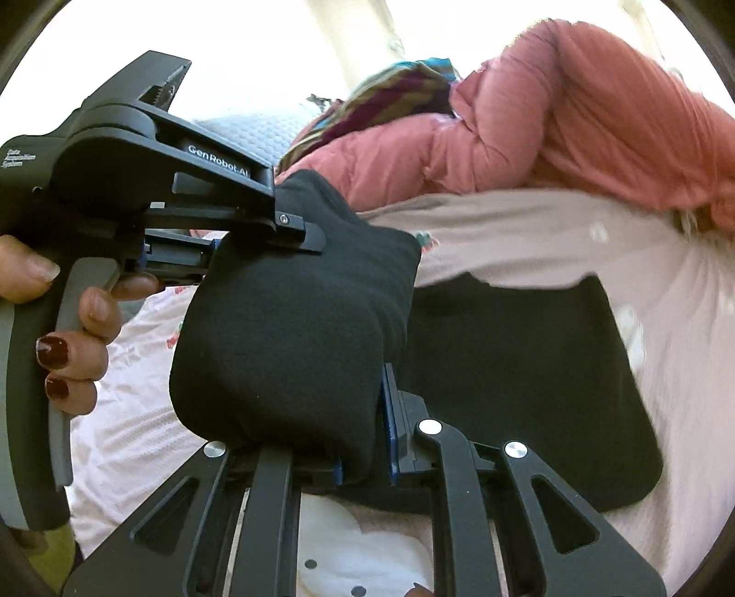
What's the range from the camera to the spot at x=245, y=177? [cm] around 8.9 centimeters
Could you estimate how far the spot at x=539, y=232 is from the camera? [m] around 0.351 meters
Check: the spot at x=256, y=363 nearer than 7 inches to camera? yep
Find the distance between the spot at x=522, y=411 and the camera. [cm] around 16.2 centimeters
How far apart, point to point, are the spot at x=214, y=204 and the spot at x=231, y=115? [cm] around 138.5 centimeters
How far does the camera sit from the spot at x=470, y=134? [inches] around 16.2 inches
